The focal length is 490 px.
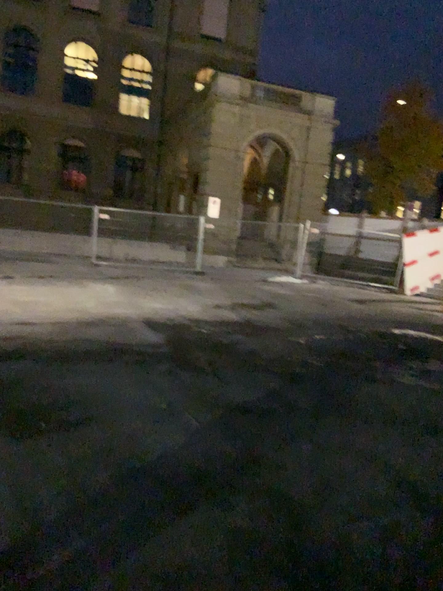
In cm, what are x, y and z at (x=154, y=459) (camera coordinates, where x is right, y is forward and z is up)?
(-43, 325, -112)

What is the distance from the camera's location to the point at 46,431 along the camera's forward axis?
3.56m

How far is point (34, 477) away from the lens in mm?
2916

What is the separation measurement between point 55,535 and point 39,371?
2657mm

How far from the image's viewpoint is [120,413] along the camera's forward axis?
13.0ft

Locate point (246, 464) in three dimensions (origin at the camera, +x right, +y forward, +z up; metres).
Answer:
(0.17, 3.28, -1.16)

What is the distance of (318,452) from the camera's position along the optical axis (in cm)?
354

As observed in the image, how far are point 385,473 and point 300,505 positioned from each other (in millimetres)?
804

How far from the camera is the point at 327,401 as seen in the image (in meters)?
4.63

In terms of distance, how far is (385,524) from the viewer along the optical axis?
2.69 m

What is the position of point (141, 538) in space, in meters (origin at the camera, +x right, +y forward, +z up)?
(-0.39, 2.41, -1.21)

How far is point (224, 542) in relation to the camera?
2.43 metres

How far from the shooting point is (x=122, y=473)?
3.03 metres

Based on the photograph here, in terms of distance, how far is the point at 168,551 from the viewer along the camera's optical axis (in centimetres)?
233

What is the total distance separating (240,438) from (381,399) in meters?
1.80
